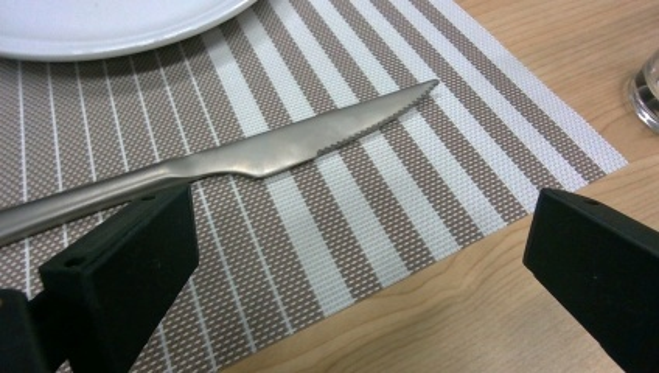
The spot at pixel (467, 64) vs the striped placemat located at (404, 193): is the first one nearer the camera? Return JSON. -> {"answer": false}
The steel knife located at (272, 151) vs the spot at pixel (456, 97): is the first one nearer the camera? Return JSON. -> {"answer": true}
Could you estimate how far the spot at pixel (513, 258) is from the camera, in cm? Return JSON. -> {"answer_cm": 12.5}
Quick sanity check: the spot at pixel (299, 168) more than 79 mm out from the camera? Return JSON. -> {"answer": true}
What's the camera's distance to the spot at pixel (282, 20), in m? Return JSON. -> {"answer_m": 0.191}
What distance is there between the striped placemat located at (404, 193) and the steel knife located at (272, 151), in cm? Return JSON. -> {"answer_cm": 5.7}
